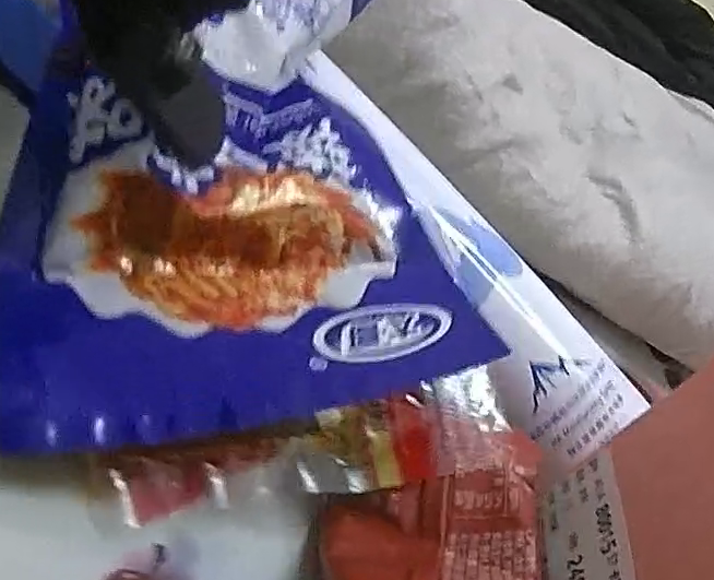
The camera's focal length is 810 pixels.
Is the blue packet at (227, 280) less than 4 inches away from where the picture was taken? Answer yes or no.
no
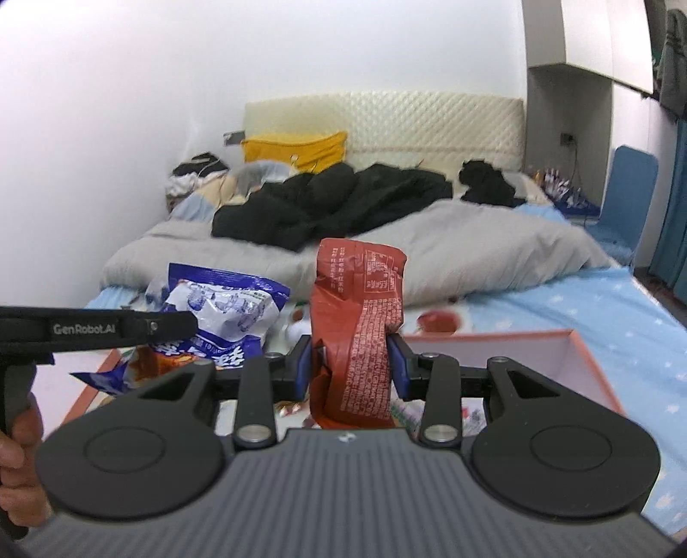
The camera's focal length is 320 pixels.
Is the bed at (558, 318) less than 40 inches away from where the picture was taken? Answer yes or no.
yes
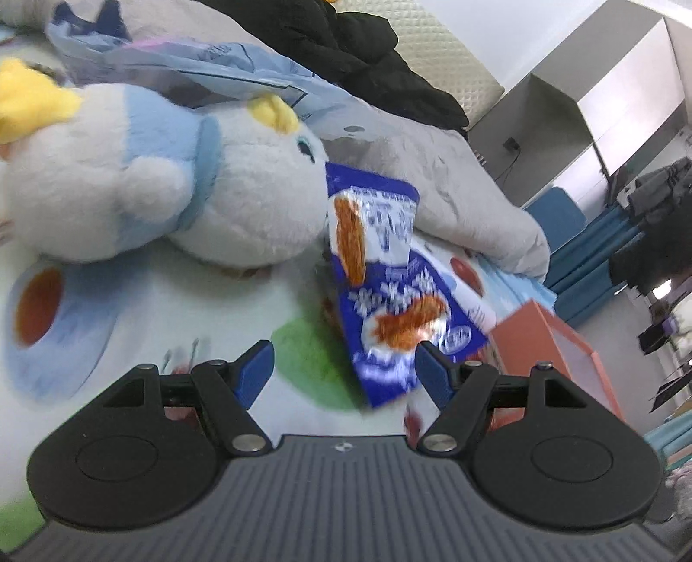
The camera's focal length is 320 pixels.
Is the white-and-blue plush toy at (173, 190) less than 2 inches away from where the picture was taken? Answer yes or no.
no
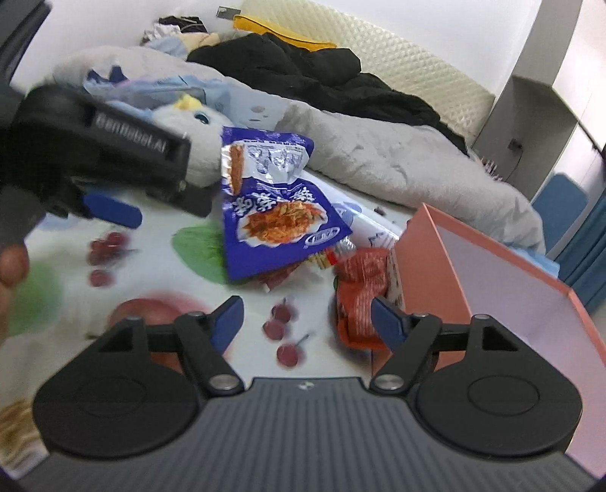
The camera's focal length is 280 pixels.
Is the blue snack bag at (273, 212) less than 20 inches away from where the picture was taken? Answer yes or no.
yes
